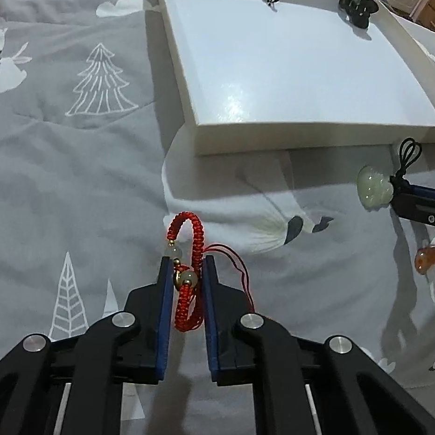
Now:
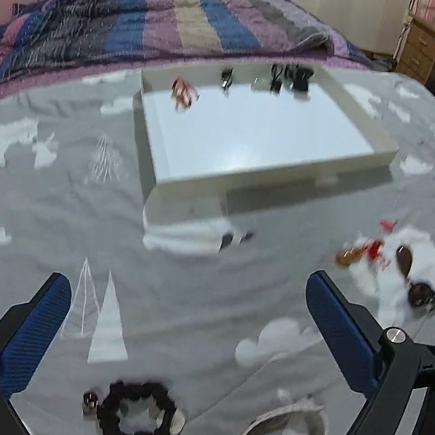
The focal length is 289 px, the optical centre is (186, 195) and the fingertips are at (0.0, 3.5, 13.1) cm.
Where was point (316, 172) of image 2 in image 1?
[394, 138]
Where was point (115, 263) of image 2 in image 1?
[116, 264]
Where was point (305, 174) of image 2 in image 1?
[382, 138]
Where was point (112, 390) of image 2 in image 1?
out of view
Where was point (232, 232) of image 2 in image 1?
[301, 215]
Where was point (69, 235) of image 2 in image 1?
[38, 209]
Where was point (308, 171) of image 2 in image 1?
[387, 135]
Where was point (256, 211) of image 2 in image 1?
[331, 183]
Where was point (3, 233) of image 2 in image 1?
out of view
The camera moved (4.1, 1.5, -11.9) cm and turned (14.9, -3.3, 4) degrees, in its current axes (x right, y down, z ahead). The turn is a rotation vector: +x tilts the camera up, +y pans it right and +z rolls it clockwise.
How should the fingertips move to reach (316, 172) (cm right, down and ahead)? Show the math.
Same point in image 1: (394, 138)
Lens distortion: too large to triangulate
Estimated depth ≈ 31.2 cm
Right of the camera ≈ 15.1 cm
Down from the camera ≈ -2.6 cm
Offset = (right, down, depth) - fingertips = (15.1, -2.6, 31.2) - (0.0, 3.5, 13.1) = (15.1, -6.1, 18.1) cm
If I closed now, would that point be between the fingertips? no
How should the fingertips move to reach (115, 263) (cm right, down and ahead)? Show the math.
Same point in image 1: (116, 264)
Lens distortion: small
With the camera's turn undone = (116, 264) rotated by (-14.9, 3.3, -4) degrees = (135, 354)
Shift in y = 354 - 263 = 91 px
Pixels from centre = 354 - 195 = 159 px
Depth = (focal length · move down - pixels from centre · move ahead) / shift = (289 · 1.5 - 159 · (-11.9)) / 91 = (433.5 - (-1892.1)) / 91 = 2325.6 / 91 = 25.6 cm
Right of the camera ≈ -6.6 cm
Down from the camera ≈ 6.3 cm
Offset = (right, down, depth) - fingertips = (-6.6, 6.3, 25.6) - (0.0, 3.5, 13.1) = (-6.6, 2.8, 12.5) cm
If I closed now, would that point be between the fingertips? no
